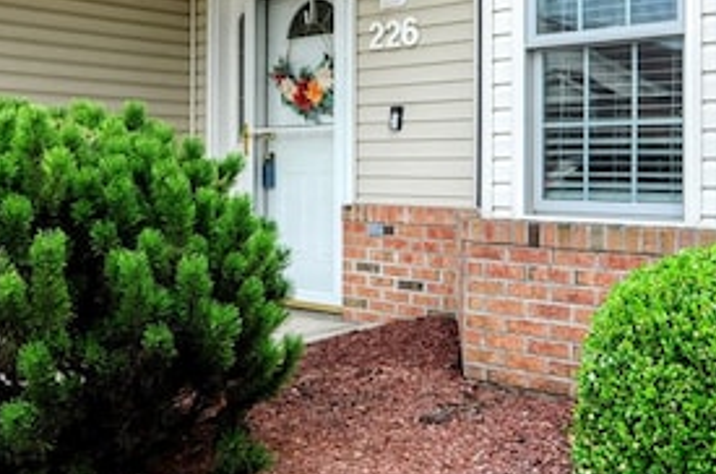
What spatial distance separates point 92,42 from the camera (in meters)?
6.50

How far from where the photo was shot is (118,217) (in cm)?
282

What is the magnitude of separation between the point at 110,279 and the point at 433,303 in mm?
3171

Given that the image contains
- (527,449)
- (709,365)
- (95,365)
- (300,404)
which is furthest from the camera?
(300,404)

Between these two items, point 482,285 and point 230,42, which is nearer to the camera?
point 482,285

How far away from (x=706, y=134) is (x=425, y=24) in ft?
7.73

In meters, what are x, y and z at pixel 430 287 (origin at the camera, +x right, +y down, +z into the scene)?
(0.44, 0.29, 5.64)

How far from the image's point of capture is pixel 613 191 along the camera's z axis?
413 cm

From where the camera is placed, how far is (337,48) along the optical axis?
6196 mm

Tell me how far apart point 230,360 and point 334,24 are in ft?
12.7

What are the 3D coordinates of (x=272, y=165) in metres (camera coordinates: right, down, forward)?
(-0.62, -0.53, 6.82)

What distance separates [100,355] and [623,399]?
4.62 ft

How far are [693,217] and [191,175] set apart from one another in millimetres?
2041

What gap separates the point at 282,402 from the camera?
13.1ft

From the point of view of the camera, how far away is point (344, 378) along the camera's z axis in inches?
169

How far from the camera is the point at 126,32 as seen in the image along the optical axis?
21.9 ft

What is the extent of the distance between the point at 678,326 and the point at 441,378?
2.30 m

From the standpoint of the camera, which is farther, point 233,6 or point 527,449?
point 233,6

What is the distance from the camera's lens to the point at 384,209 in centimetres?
588

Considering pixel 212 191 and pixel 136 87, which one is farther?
pixel 136 87

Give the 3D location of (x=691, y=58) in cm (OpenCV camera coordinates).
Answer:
(137, -74, 379)

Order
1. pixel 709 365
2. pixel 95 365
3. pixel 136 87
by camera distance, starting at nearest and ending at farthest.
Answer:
pixel 709 365 → pixel 95 365 → pixel 136 87

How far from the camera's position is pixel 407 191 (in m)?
5.87
